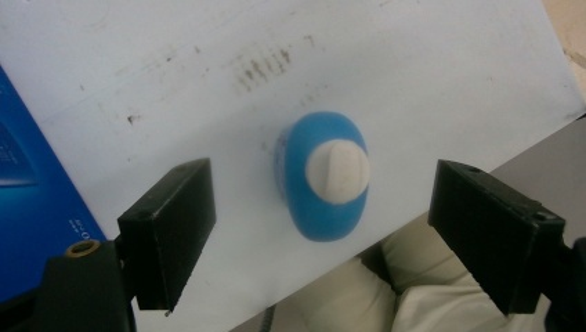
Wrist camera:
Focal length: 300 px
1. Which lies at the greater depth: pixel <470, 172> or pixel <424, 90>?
pixel <424, 90>
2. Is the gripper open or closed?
The gripper is open.
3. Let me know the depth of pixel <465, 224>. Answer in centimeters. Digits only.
9.0
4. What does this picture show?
It shows a view past two black gripper jaws towards a blue, rounded object with a white top on a marked white surface.
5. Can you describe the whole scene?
A blue, oval object with a round white top sits on a white surface that has some dark scuff marks, between two black gripper jaws. Part of a flat blue item is visible at the left edge. Beyond the edge of the surface, something cream-coloured and soft-looking shows at the bottom.
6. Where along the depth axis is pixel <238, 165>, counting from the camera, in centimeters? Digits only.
33.2
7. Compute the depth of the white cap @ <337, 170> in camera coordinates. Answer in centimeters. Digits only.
14.4
